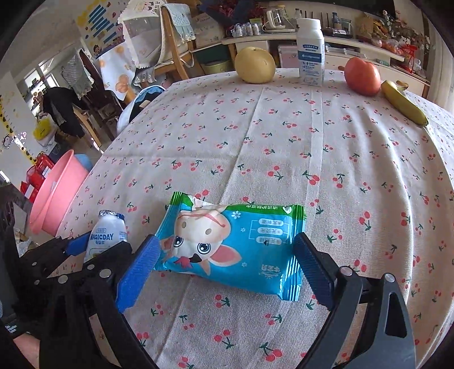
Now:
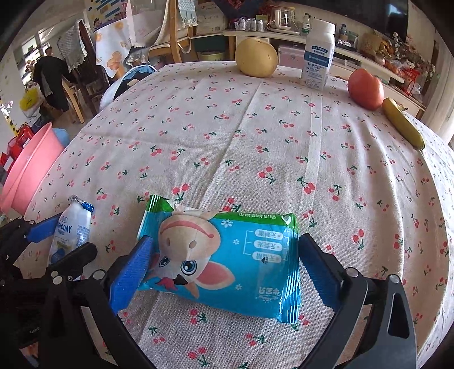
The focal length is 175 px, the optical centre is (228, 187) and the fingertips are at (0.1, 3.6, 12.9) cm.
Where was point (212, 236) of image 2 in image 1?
[224, 225]
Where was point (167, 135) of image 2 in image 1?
[184, 149]
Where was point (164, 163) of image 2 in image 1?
[185, 174]
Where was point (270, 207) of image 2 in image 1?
[279, 200]
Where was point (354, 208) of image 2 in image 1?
[358, 193]
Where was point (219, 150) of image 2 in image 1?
[231, 157]
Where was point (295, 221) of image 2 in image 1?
[303, 209]
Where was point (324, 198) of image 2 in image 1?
[328, 187]
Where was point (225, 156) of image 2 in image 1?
[237, 162]
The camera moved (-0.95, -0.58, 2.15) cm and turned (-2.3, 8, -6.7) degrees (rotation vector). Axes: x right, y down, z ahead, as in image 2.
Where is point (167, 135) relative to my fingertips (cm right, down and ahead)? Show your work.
In image 1: (184, 149)
Lens distortion: small
Without the rotation = (184, 149) rotated by (2.3, -8, 6.7) degrees = (162, 133)
Shift in x = 162 − 167 = -5 px, too small to triangulate
Estimated depth ≈ 18.6 cm
Right of the camera ≈ -7.0 cm
Down from the camera ≈ -6.0 cm
From the fingertips = (right, down, depth) − fingertips = (-7.0, -6.0, 18.6) − (0.1, 3.6, 12.9) = (-7.1, -9.6, 5.7) cm
Between the fingers? no
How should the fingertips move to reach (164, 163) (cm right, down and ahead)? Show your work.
In image 1: (185, 174)
Lens distortion: small
Without the rotation = (185, 174) rotated by (2.3, -8, 6.7) degrees = (160, 160)
Shift in x = 160 − 164 = -4 px, too small to triangulate
Estimated depth ≈ 16.2 cm
Right of the camera ≈ -6.2 cm
Down from the camera ≈ -2.4 cm
From the fingertips = (right, down, depth) − fingertips = (-6.2, -2.4, 16.2) − (0.1, 3.6, 12.9) = (-6.3, -6.0, 3.3) cm
Between the fingers? no
